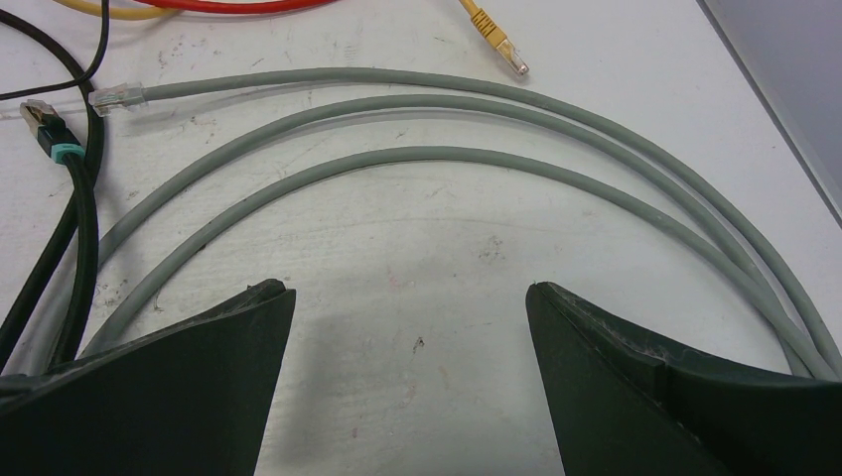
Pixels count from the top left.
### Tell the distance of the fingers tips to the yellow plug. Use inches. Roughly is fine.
6

